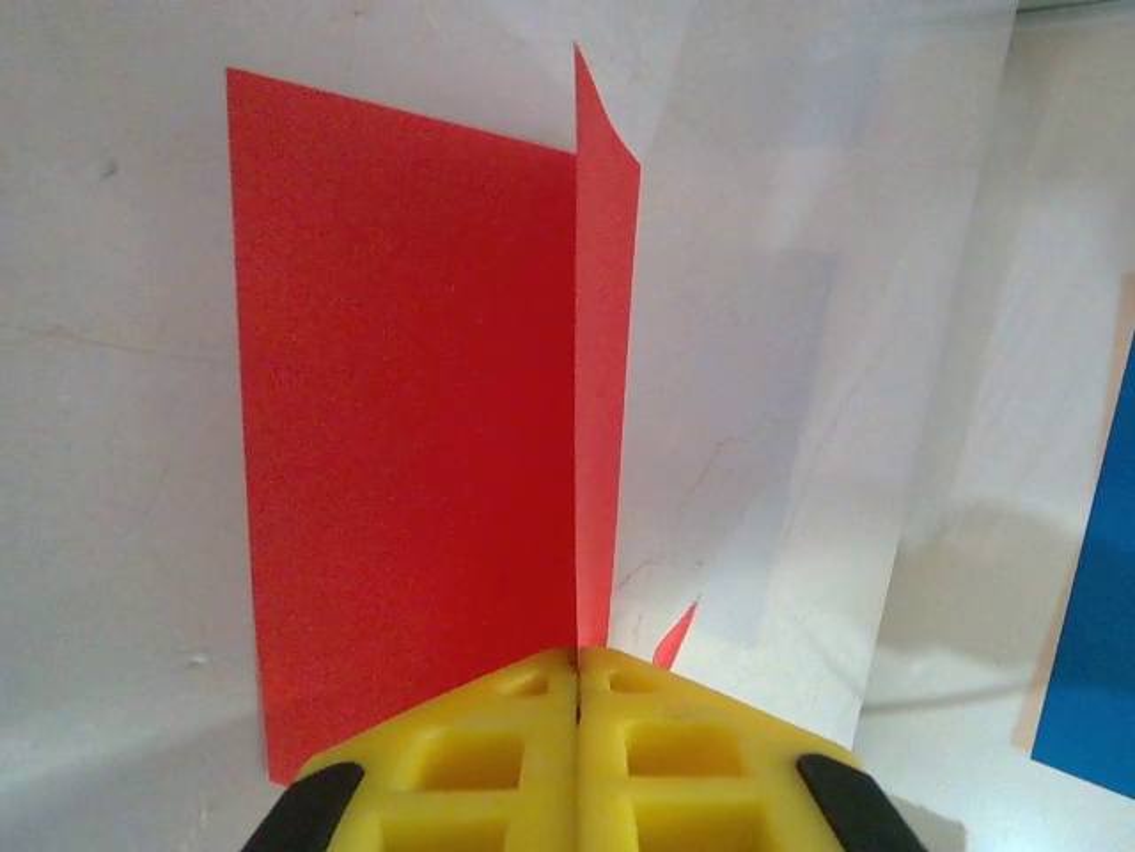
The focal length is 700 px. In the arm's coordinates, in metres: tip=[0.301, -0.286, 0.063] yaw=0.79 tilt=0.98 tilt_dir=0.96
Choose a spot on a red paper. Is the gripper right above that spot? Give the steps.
Red paper: pixel (408, 240)
Going straight down, the gripper lands at: (368, 592)
Offset right in the image ≈ 0.014 m
Offset up in the image ≈ 0.057 m
Image right, in the arm's axes = (cos(yaw), sin(yaw)) = (cos(0.79), sin(0.79)) = (0.704, 0.710)
Image up, in the arm's axes = (-sin(yaw), cos(yaw)) = (-0.710, 0.704)
Move = offset right * image right + offset up * image up = 0.014 * (0.704, 0.710) + 0.057 * (-0.710, 0.704) = (-0.031, 0.050) m
New position = tip + move = (0.301, -0.286) + (-0.031, 0.050) = (0.270, -0.236) m
Length of the move = sqrt((-0.031)^2 + 0.050^2) = 0.059 m
Lined up (within 0.02 m)? 0.059 >= 0.02, so no
